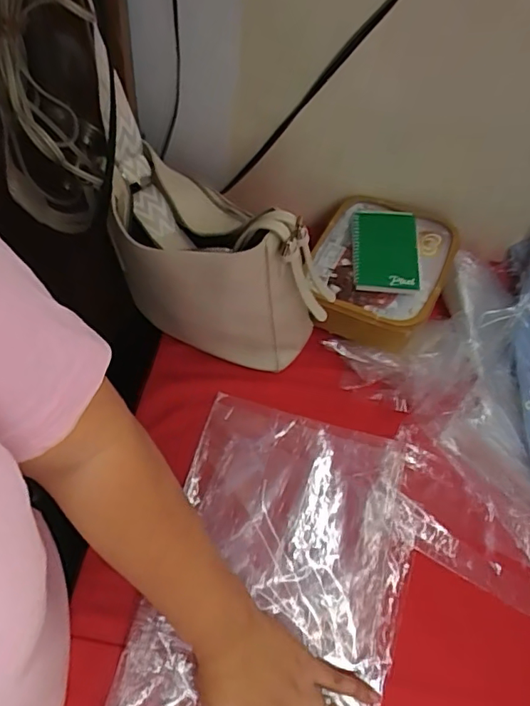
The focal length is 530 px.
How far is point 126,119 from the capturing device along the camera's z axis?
20.88 inches

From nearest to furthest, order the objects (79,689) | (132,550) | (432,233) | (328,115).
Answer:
(132,550) < (79,689) < (328,115) < (432,233)

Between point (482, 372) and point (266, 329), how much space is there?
0.891 ft

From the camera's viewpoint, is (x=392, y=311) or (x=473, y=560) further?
(x=392, y=311)

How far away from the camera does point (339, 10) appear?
16.87 inches

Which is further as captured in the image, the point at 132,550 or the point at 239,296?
the point at 239,296

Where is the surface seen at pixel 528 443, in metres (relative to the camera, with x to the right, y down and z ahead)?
(0.294, 0.100, 0.585)

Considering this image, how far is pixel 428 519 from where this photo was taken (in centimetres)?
57.3

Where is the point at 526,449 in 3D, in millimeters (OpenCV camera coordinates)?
(292, 108, 586)

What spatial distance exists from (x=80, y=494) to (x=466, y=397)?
1.538 ft

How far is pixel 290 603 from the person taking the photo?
517mm

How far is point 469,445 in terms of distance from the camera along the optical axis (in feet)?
2.012

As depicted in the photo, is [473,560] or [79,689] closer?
[79,689]

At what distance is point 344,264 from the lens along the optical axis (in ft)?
2.216

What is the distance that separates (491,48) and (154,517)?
0.484m

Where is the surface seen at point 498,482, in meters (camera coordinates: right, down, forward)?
(0.266, 0.148, 0.600)

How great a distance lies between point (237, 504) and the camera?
22.32 inches

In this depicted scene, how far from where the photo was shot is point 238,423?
0.616 meters

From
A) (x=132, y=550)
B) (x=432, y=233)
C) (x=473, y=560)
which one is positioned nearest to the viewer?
(x=132, y=550)

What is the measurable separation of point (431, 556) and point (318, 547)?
0.120 metres

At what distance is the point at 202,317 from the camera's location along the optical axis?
584 mm

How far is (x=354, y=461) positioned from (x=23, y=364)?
43.7 centimetres

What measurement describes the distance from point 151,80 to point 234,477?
0.487 metres
